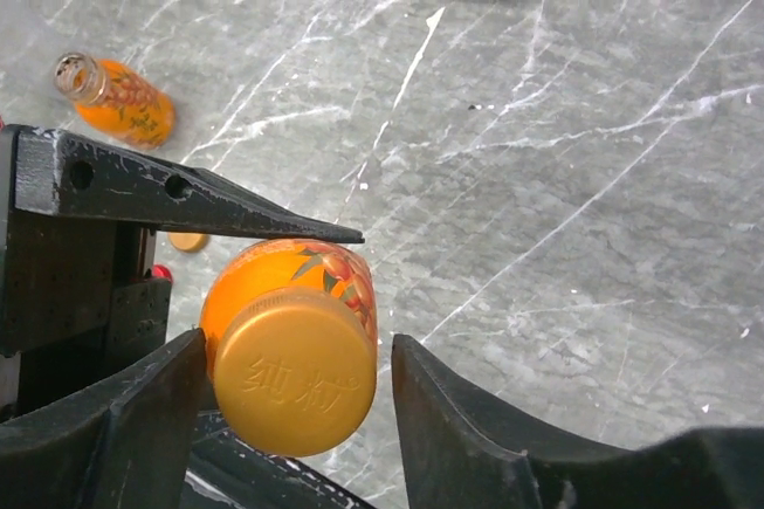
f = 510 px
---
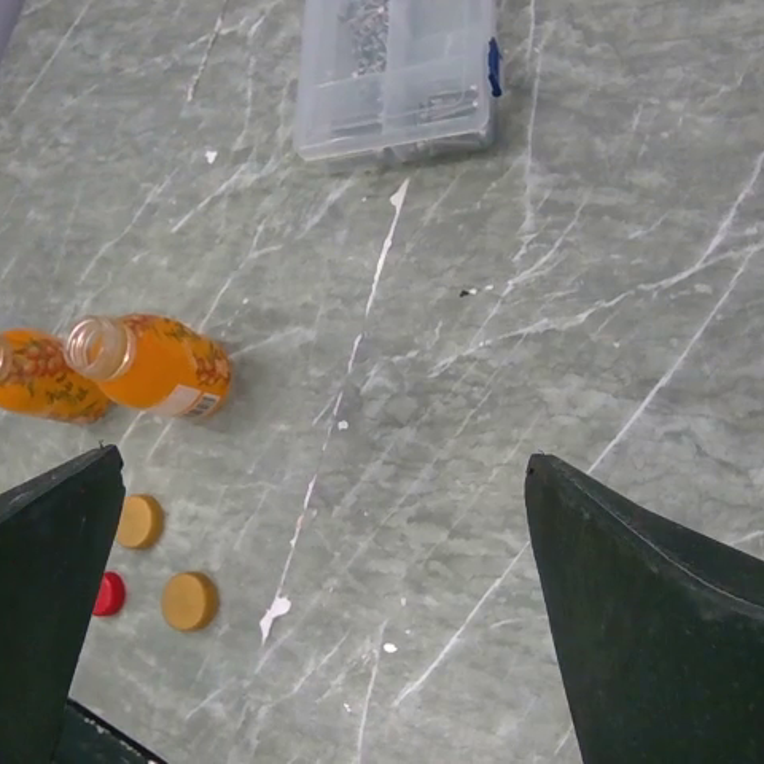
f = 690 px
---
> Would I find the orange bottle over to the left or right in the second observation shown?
left
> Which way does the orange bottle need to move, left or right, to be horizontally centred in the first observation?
right
